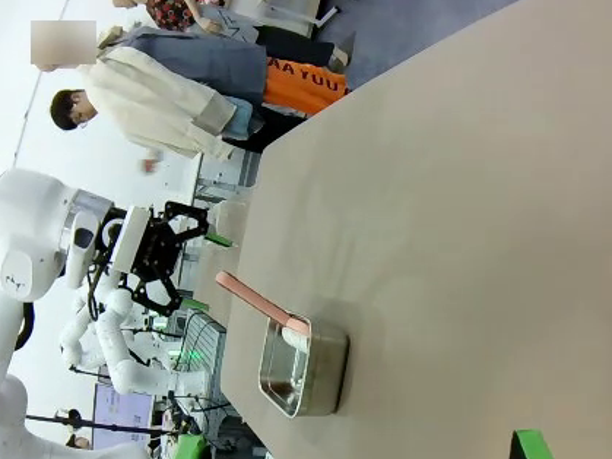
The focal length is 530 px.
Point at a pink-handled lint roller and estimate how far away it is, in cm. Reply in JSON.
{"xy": [224, 278], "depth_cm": 64.3}
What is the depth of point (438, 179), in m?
0.53
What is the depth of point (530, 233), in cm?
40.4
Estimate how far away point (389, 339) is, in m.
0.57
